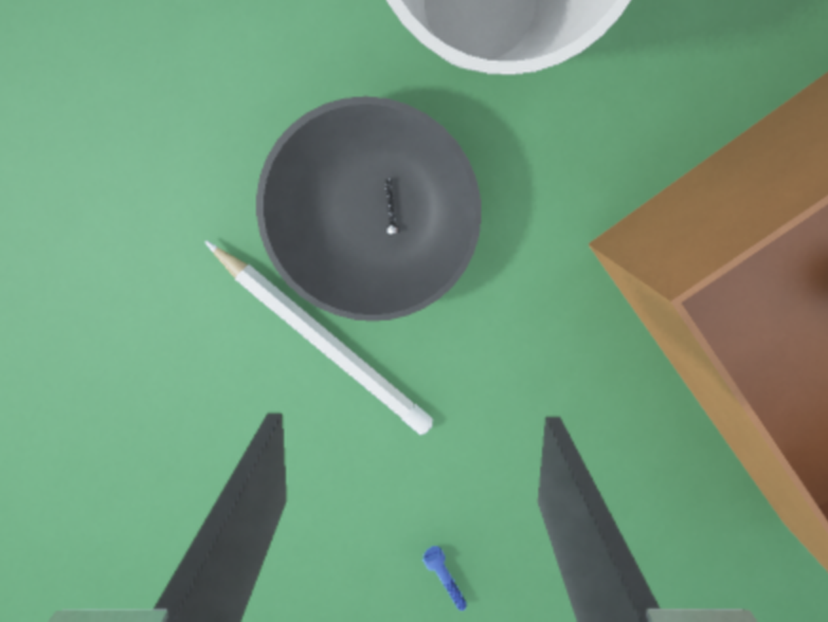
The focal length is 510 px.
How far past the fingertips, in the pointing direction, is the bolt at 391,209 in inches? Around 5in.
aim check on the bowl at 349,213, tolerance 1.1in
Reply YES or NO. NO.
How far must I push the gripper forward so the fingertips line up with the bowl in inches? Around 5in.
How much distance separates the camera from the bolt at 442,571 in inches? Around 11in.
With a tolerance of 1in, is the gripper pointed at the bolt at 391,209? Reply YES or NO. NO.
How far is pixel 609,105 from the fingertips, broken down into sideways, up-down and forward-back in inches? Right 3in, up 4in and forward 5in.
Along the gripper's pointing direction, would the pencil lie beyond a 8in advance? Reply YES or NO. NO.
